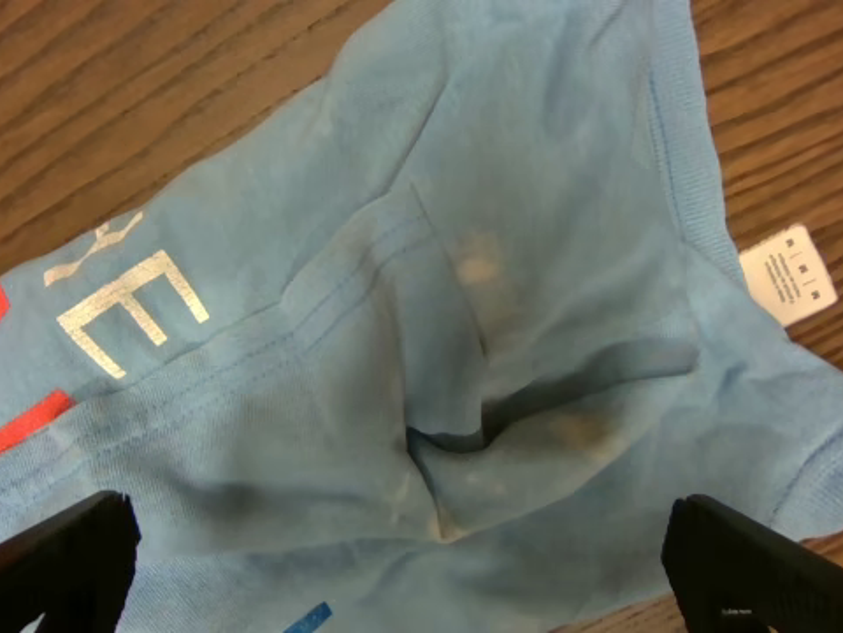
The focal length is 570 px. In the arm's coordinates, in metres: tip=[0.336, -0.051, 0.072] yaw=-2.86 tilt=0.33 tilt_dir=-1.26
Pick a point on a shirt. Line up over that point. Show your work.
Shirt: pixel (441, 371)
Where the gripper would land: (402, 419)
Offset right in the picture ≈ 0.011 m
Offset up in the picture ≈ 0.012 m
Picture right, in the arm's axes = (cos(yaw), sin(yaw)) = (cos(-2.86), sin(-2.86)) = (-0.961, -0.278)
Picture up, in the arm's axes = (-sin(yaw), cos(yaw)) = (0.278, -0.961)
Move = offset right · picture right + offset up · picture up = 0.011 · (-0.961, -0.278) + 0.012 · (0.278, -0.961) = (-0.007, -0.015) m
New position = tip + move = (0.336, -0.051) + (-0.007, -0.015) = (0.329, -0.066) m
Distance to move = √((-0.007)² + (-0.015)²) = 0.017 m
Lined up before moving (within 0.02 m)? 0.017 < 0.02, so yes
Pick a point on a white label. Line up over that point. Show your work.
White label: pixel (791, 276)
Where the gripper would land: (402, 419)
Offset right in the picture ≈ 0.116 m
Offset up in the picture ≈ 0.039 m
Picture right, in the arm's axes = (cos(yaw), sin(yaw)) = (cos(-2.86), sin(-2.86)) = (-0.961, -0.278)
Picture up, in the arm's axes = (-sin(yaw), cos(yaw)) = (0.278, -0.961)
Move = offset right · picture right + offset up · picture up = 0.116 · (-0.961, -0.278) + 0.039 · (0.278, -0.961) = (-0.101, -0.070) m
New position = tip + move = (0.336, -0.051) + (-0.101, -0.070) = (0.235, -0.121) m
Distance to move = √((-0.101)² + (-0.070)²) = 0.123 m
Lined up before moving (within 0.02 m)? 0.123 ≥ 0.02, so no
